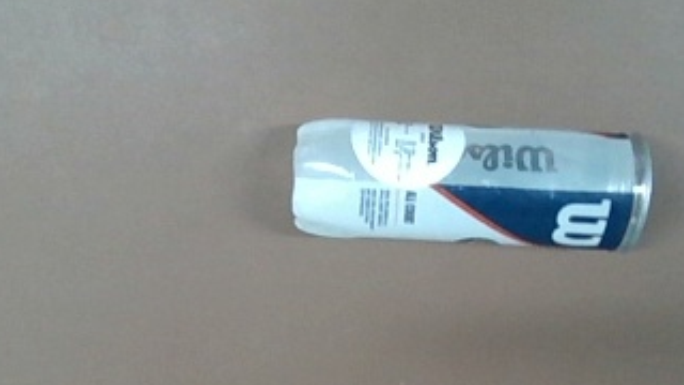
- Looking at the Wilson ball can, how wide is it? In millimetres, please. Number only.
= 71
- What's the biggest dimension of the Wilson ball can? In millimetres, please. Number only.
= 218
